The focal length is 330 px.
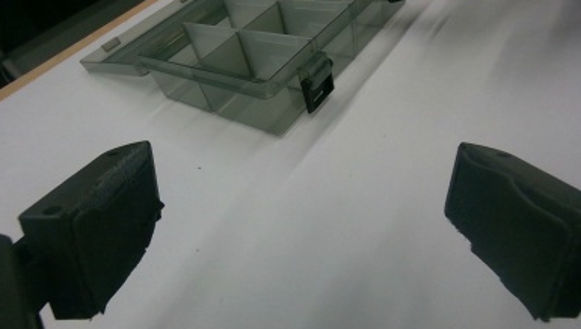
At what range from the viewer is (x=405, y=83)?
0.22 metres

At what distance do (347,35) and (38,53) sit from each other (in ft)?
5.60

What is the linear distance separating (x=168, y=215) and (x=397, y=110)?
0.501 feet

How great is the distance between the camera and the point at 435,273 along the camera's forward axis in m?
0.14

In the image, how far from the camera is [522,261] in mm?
72

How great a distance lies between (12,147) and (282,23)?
0.26 meters

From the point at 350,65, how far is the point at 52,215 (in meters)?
0.23

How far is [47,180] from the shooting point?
233 mm

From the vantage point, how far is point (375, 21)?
0.26m

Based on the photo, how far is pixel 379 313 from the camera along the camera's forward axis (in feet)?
0.43

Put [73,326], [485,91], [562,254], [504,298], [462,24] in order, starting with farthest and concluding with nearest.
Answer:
[462,24] → [485,91] → [73,326] → [504,298] → [562,254]

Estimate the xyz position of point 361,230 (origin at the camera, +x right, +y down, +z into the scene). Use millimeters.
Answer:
(34, 31, 157)

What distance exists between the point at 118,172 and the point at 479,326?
132mm

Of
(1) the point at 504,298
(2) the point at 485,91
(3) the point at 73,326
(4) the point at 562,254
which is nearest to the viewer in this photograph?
(4) the point at 562,254

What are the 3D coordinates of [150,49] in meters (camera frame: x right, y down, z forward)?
(-0.108, -0.088, 0.248)

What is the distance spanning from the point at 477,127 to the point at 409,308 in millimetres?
111

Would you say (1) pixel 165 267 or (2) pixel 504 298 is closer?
(2) pixel 504 298

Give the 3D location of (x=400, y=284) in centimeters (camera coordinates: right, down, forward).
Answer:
(4.6, 5.0, 13.6)

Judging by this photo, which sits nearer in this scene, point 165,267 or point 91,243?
point 91,243

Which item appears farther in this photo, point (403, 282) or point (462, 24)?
point (462, 24)

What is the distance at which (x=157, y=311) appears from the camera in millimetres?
148

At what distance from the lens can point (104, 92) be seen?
307 millimetres

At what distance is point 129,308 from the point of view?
15.2 centimetres
